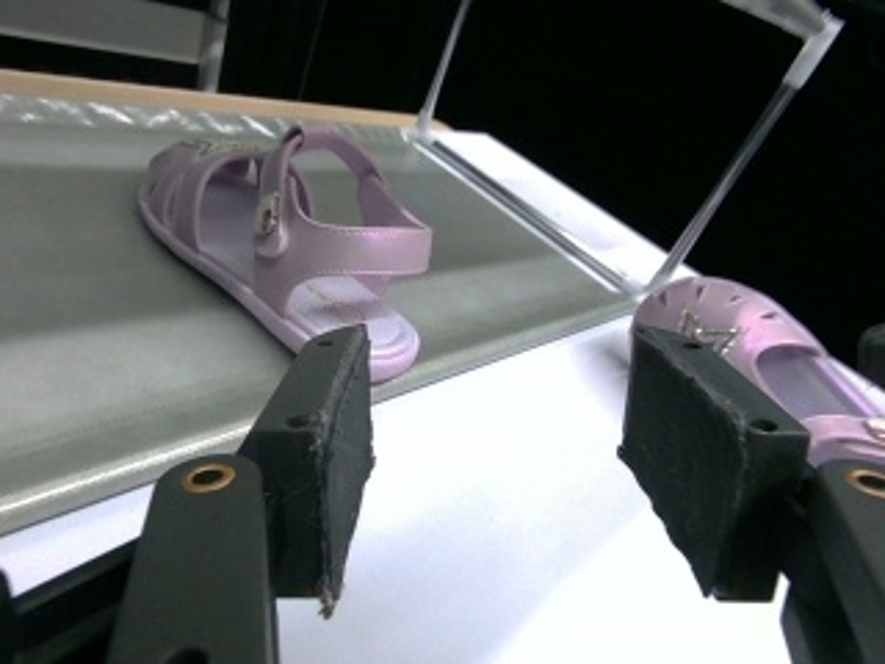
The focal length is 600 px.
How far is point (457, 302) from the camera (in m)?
0.331
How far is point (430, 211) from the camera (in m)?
0.416
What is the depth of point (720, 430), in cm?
7.6
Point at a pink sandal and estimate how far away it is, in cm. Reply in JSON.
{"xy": [302, 269], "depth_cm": 22.0}
